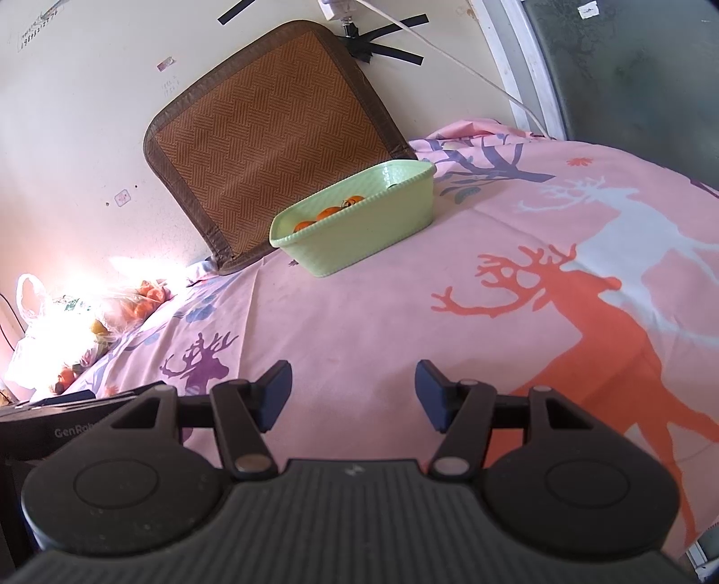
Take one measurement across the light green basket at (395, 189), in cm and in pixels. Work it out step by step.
True size: about 14.7 cm
Opposite edges: (286, 251), (432, 181)
Size in pixels = sqrt((432 - 286)^2 + (251 - 181)^2) = 162 px
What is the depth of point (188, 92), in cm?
45.1
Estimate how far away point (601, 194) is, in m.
0.225
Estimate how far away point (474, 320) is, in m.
0.188
